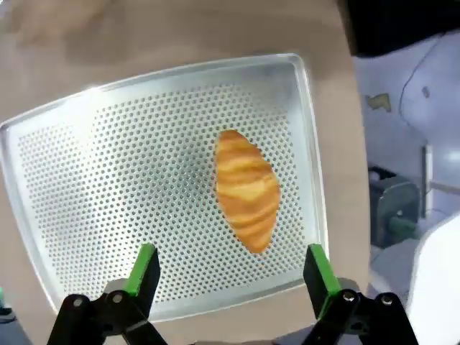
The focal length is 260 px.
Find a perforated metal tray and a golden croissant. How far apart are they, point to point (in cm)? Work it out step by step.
Perforated metal tray: pixel (108, 158), depth ~ 28.0 cm
Golden croissant: pixel (247, 189), depth ~ 26.0 cm
Offset in the image plane ~ 16.4 cm
Depth offset = 28.0 - 26.0 = 2.0 cm
Total distance = sqrt(offset in the image plane**2 + depth offset**2) = sqrt(16.4**2 + 2.0**2) = 16.5 cm
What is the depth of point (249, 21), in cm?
27.8
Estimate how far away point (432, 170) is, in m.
1.445
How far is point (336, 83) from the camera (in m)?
0.308
